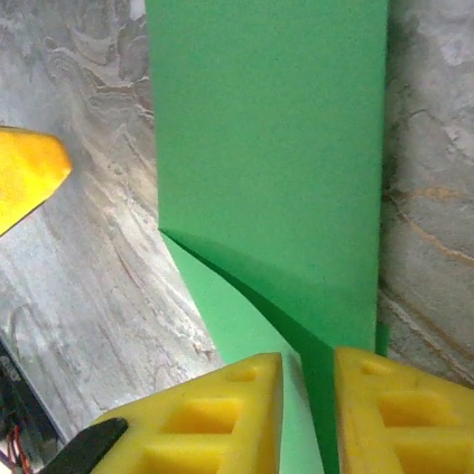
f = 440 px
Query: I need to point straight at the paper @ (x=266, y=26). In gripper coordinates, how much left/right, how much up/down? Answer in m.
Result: left by 0.010, then up by 0.066
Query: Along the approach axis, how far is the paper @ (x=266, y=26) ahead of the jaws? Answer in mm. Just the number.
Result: 49
